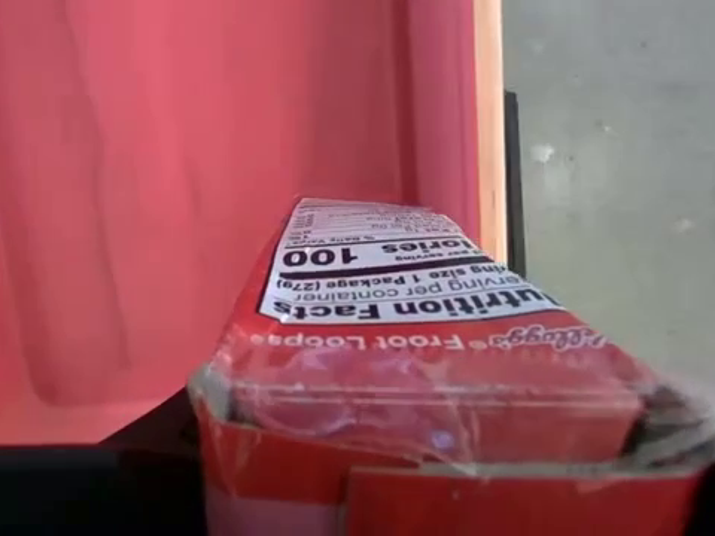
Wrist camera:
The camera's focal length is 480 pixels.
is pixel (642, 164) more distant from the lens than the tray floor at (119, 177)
yep
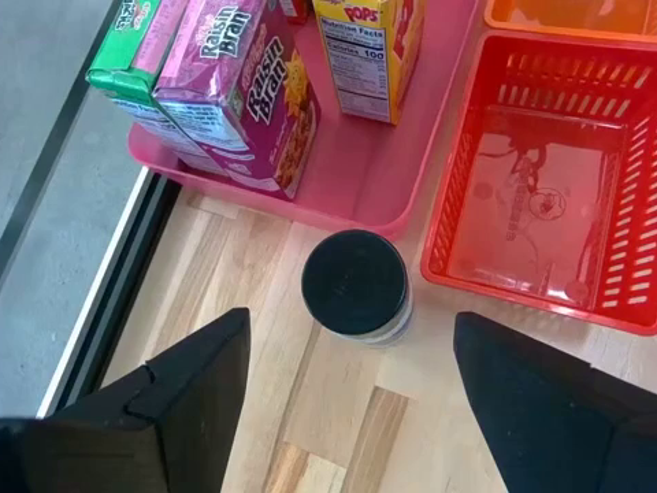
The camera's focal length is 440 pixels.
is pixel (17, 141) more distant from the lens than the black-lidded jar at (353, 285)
yep
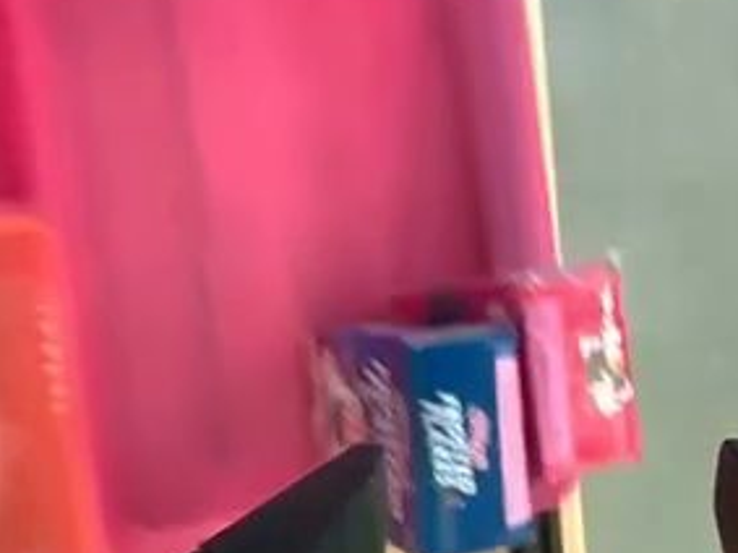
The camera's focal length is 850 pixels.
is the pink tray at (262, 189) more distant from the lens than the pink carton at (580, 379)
yep
